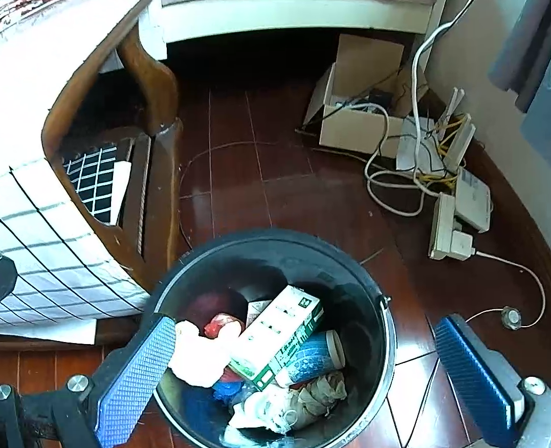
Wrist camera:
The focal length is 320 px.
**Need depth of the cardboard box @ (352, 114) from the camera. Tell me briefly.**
Its depth is about 67.3 centimetres.

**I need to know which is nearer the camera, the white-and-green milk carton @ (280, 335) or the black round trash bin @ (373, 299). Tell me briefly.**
It's the black round trash bin.

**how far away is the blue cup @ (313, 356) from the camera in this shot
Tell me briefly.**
About 35.8 centimetres.

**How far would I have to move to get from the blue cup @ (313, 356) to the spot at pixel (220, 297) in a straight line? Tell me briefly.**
I'd say 14.1 centimetres.

